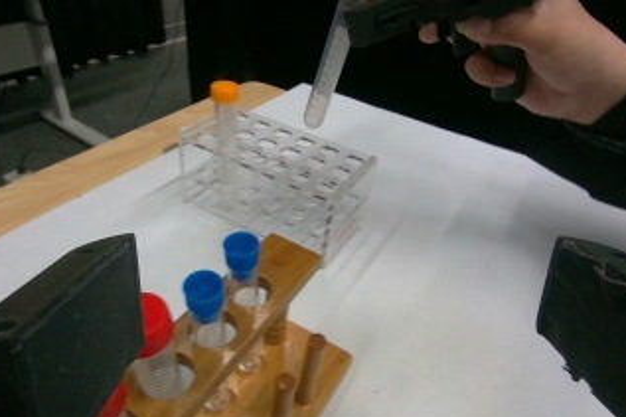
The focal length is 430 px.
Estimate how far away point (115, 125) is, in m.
1.790
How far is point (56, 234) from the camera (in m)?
0.362
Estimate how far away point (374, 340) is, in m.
0.309
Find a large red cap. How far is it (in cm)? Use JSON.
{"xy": [158, 327], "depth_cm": 14.2}
